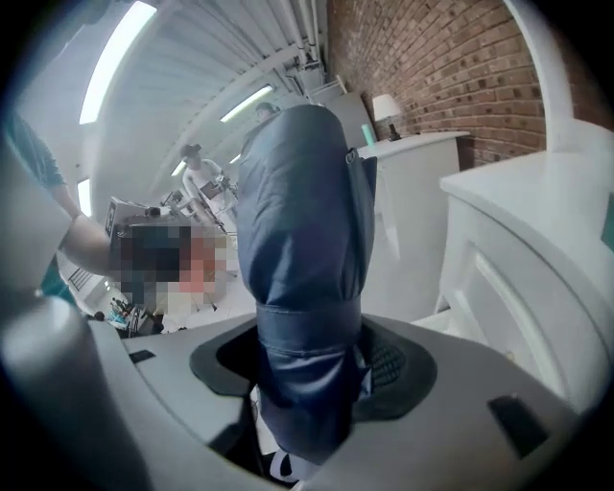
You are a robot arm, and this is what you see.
I need to know: is the umbrella at (302, 269) over 6 inches from the camera? (Y/N)
Answer: N
I need to know: is the spot at (329, 222) over 1 inch from the camera? (Y/N)
Answer: Y
I need to know: is the spot at (315, 222) over 1 inch from the camera? (Y/N)
Answer: Y
I need to know: is the spot at (222, 125) over 50 inches from the camera? (Y/N)
Answer: Y
I need to know: is the spot at (378, 274) over 68 inches from the camera? (Y/N)
Answer: N
I need to know: is the spot at (303, 220) over 2 inches from the camera? (Y/N)
Answer: Y
how much behind the spot at (419, 176) is the spot at (405, 277)
Measure in inches.
Answer: approx. 10.2 inches
